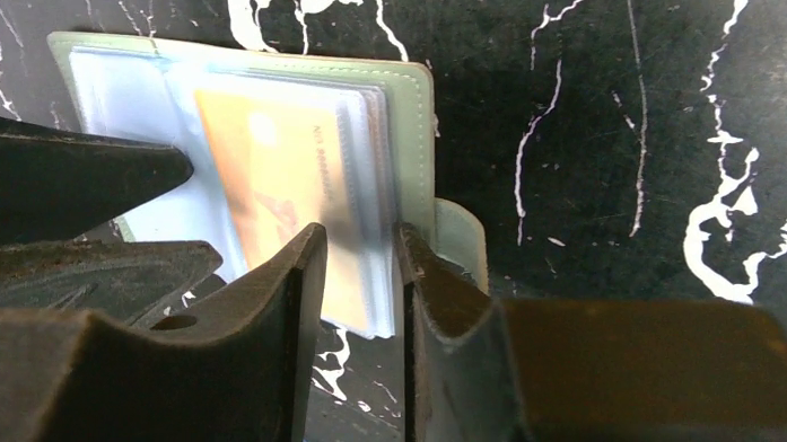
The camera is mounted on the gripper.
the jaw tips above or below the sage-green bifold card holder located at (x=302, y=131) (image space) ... below
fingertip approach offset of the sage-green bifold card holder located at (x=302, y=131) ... 0.020 metres
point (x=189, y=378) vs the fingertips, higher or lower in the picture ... lower
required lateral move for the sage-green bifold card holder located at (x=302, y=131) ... left
